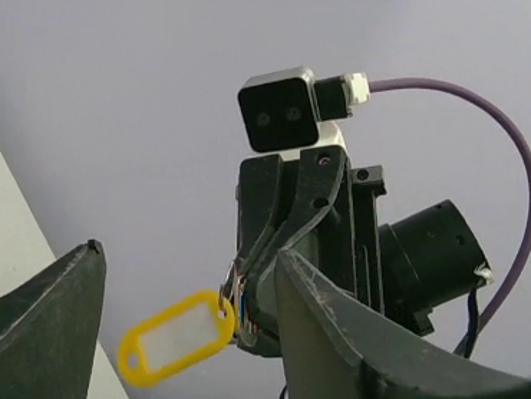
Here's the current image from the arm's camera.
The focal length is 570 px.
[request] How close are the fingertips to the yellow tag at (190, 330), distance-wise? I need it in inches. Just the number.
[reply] 1.9
